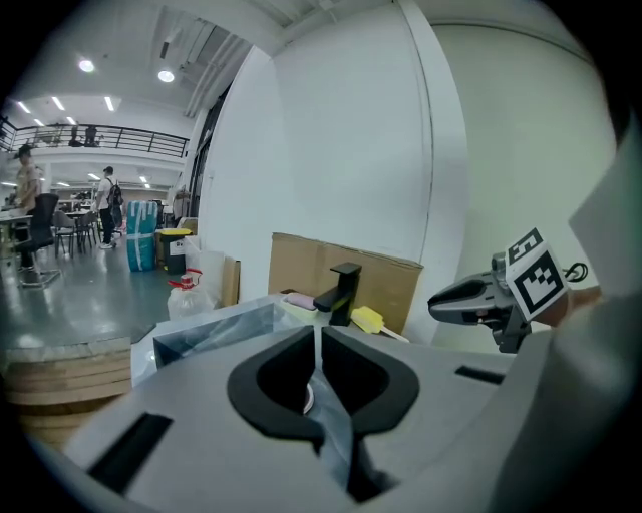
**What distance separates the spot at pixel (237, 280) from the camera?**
Seen from the camera, the spot at pixel (237, 280) lies at a depth of 98.3 cm.

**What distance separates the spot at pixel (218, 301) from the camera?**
Seen from the camera, the spot at pixel (218, 301) lies at a depth of 106.7 cm.

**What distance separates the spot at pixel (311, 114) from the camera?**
Seen from the camera, the spot at pixel (311, 114) lies at a depth of 57.5 cm.

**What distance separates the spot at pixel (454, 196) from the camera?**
Seen from the camera, the spot at pixel (454, 196) lies at a depth of 29.4 cm.

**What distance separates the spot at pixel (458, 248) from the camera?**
Seen from the camera, the spot at pixel (458, 248) lies at a depth of 29.5 cm.

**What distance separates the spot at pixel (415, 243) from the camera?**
Seen from the camera, the spot at pixel (415, 243) lies at a depth of 36.9 cm.

